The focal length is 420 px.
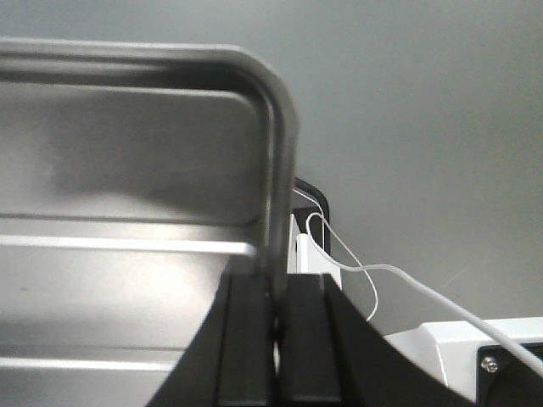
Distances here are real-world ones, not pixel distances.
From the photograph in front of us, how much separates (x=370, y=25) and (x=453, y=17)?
179mm

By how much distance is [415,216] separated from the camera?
3.263 ft

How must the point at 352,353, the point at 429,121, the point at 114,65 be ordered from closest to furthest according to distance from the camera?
the point at 352,353 < the point at 114,65 < the point at 429,121

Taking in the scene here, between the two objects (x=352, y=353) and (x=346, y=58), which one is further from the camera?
(x=346, y=58)

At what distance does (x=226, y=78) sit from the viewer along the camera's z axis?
12.4 centimetres

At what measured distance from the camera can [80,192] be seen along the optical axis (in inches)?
5.59

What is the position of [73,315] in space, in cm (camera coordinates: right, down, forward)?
(-7.3, 4.6, 15.8)

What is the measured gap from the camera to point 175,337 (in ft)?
0.55

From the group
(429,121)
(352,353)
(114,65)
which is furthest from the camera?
(429,121)

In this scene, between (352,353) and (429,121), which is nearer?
(352,353)

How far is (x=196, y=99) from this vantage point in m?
0.13

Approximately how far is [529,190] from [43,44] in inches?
49.96

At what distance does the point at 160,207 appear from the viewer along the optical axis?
143mm

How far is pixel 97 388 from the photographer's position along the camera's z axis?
171 mm

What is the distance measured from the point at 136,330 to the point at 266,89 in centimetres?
10.4

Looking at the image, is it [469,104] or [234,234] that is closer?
[234,234]

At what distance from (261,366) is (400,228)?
957mm

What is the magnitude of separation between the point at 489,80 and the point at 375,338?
1.05 meters

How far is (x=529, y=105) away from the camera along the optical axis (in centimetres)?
107.2

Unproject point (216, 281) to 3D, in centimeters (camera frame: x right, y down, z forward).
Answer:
(-2.0, 3.3, 15.6)

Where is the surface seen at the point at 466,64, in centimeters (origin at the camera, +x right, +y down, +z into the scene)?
(43.6, -28.3, 95.7)

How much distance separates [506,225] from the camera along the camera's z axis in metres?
1.12
